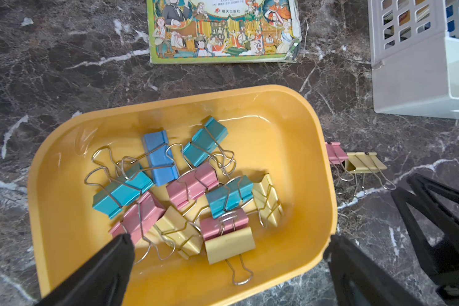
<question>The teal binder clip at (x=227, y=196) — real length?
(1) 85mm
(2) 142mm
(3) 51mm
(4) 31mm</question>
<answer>(3) 51mm</answer>
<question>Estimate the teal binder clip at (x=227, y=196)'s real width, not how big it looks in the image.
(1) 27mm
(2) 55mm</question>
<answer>(1) 27mm</answer>
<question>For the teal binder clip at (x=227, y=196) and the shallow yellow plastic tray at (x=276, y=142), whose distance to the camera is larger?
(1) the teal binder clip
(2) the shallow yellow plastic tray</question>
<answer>(2) the shallow yellow plastic tray</answer>
